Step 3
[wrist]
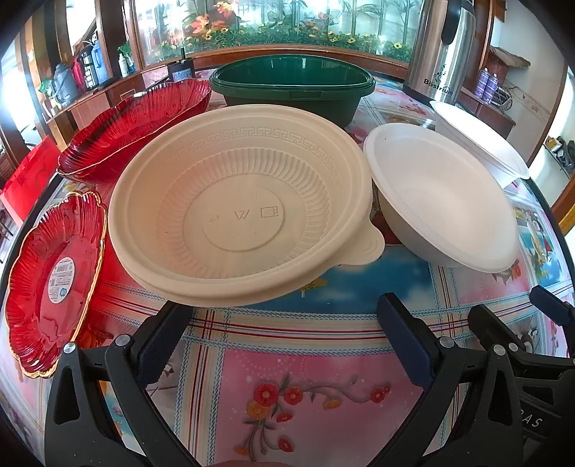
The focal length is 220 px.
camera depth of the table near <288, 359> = 95 millimetres
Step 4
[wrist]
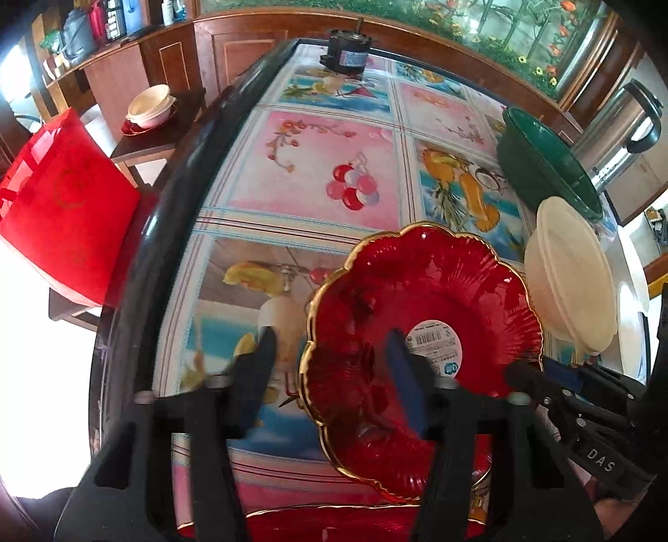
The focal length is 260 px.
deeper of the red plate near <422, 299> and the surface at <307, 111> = the surface at <307, 111>
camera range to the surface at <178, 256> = 146 millimetres
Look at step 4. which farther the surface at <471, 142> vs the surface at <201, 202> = the surface at <471, 142>
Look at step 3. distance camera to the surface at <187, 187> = 138 millimetres
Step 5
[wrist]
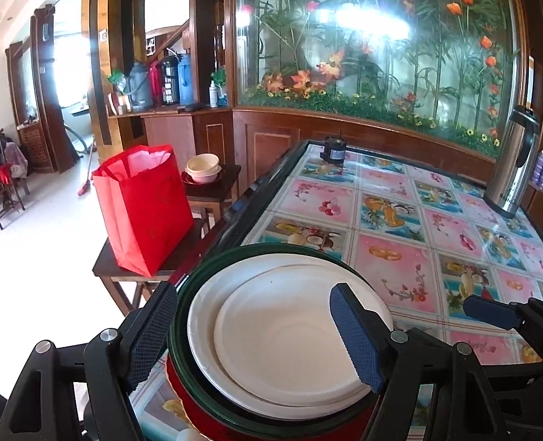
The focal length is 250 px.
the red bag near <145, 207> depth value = 530 millimetres
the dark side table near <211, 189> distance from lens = 1030 millimetres
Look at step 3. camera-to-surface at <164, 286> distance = 64 millimetres
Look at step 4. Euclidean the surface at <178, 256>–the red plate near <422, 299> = 159 millimetres
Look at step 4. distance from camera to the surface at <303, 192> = 177 millimetres
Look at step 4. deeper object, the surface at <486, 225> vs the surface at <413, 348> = the surface at <486, 225>
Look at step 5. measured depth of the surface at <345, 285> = 108 millimetres
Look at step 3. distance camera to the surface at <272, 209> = 137 millimetres
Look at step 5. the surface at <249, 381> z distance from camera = 124 millimetres
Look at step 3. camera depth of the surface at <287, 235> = 127 millimetres
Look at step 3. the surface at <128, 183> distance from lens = 101 millimetres
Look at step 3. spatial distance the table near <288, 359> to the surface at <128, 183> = 128 millimetres
